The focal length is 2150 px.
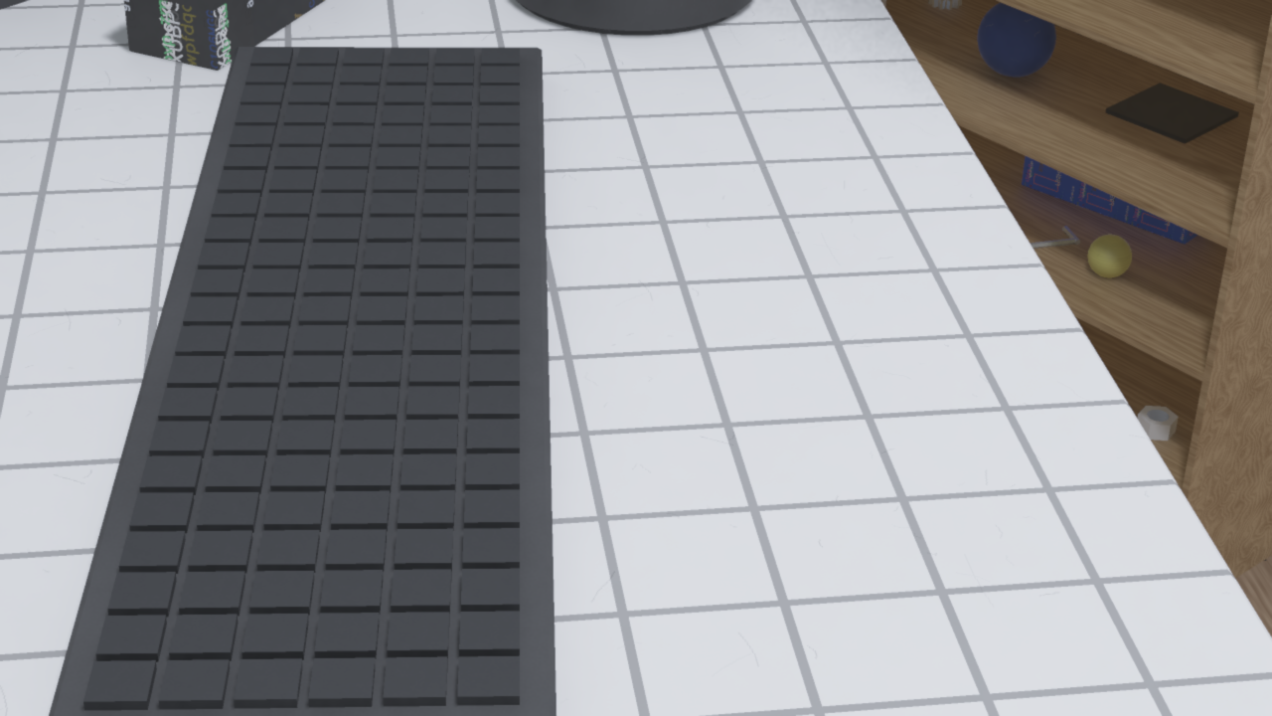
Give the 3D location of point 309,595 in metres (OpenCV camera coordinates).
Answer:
(-0.089, 0.065, 0.587)

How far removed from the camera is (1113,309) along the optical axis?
1.94 m

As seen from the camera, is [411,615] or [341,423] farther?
[341,423]

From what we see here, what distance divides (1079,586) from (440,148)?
1.047 feet

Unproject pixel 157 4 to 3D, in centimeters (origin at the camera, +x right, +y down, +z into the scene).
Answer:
(-20.4, -15.0, 91.6)

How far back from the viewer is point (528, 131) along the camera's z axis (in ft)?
2.77

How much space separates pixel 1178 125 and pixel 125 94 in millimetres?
1273

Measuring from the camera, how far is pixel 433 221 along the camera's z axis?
30.42 inches

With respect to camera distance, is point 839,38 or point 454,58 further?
point 839,38

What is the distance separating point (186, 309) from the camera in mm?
716

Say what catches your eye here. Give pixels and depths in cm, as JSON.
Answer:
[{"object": "keyboard", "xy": [342, 409], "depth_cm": 67.2}]

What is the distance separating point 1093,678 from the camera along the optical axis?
0.59 metres

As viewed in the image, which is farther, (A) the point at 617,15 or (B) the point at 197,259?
(A) the point at 617,15

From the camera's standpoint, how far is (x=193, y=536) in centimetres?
61.4

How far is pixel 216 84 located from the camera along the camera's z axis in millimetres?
909

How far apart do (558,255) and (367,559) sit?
8.45 inches

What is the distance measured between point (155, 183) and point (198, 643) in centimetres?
30.6

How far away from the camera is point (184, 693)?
55.1 centimetres
